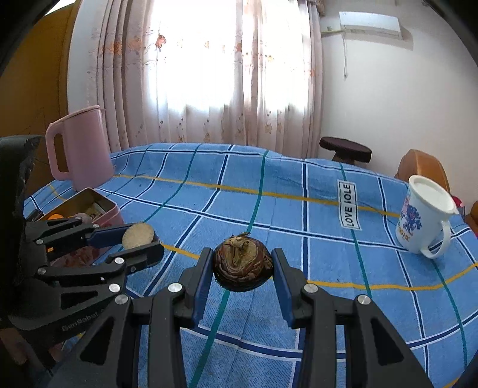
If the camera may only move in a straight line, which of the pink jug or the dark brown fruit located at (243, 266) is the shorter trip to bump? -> The dark brown fruit
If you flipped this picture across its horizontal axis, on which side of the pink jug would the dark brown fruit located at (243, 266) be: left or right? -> Right
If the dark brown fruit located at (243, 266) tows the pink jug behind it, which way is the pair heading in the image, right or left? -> Right
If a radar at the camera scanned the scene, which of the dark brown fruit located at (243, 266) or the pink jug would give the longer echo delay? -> The pink jug
